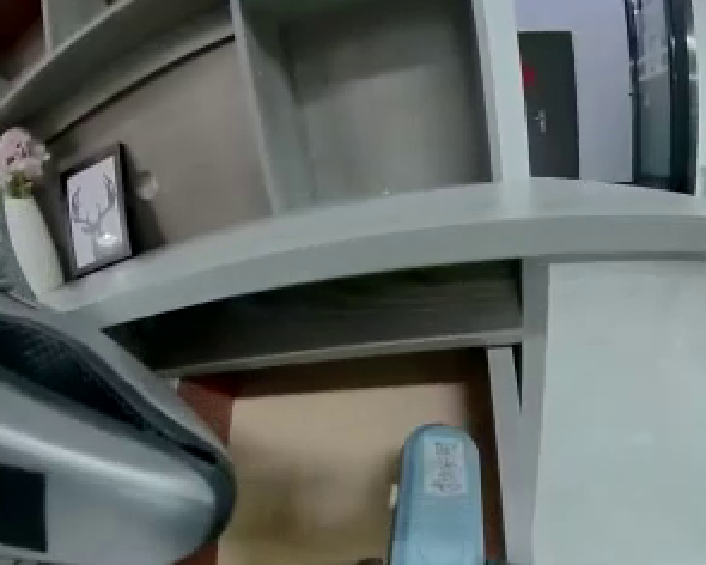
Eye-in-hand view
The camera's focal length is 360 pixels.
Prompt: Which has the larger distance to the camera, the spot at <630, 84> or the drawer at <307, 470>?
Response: spot at <630, 84>

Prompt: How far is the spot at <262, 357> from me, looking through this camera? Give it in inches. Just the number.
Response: 6.8

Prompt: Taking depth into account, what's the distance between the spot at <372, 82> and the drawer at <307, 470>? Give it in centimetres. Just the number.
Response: 50.0

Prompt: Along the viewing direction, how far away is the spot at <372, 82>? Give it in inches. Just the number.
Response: 20.0

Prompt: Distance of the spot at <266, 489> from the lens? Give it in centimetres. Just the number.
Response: 19.8

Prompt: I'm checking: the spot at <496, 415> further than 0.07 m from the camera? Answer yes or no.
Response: yes

